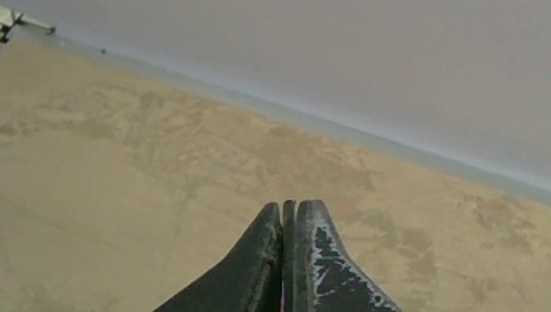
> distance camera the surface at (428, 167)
66.1 cm
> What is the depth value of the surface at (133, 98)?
65.4 cm
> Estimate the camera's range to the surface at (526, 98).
59.5 cm
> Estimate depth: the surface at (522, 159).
65.4 cm
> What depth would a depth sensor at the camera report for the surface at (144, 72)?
67.5 cm
